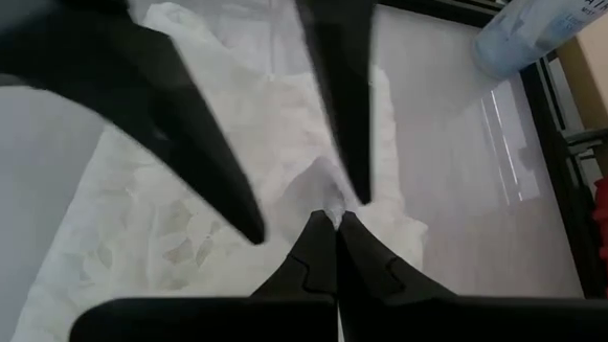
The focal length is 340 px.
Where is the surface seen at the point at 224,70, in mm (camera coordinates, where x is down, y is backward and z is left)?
(-72, -241, 57)

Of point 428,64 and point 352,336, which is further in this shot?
point 428,64

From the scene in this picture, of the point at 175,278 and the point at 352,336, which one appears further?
the point at 175,278

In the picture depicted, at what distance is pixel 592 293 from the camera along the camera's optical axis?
28.7 centimetres

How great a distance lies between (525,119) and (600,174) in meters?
0.084

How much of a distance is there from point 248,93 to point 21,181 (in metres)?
0.148

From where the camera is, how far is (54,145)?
202 mm

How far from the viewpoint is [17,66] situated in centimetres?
6.8

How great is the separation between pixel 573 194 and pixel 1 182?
0.438 metres

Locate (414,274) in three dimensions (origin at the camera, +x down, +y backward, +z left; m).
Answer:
(0.020, -0.067, -0.022)

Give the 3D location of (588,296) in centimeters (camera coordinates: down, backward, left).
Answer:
(10.7, -29.0, -24.2)

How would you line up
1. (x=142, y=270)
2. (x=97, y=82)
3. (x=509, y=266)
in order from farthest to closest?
(x=509, y=266), (x=142, y=270), (x=97, y=82)

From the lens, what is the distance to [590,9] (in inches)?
10.78

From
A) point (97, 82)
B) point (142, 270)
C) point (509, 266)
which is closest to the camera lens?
point (97, 82)

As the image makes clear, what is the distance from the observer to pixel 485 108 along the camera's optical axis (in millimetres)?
339

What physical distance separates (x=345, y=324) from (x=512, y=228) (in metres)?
0.271

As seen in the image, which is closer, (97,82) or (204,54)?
(97,82)

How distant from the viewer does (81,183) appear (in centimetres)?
20.0

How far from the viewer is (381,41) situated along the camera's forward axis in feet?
1.066

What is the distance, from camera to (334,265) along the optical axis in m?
0.070

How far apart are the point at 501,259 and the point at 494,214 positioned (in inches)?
1.50

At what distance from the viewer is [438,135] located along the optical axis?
0.306m

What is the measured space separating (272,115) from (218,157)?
15.8 cm
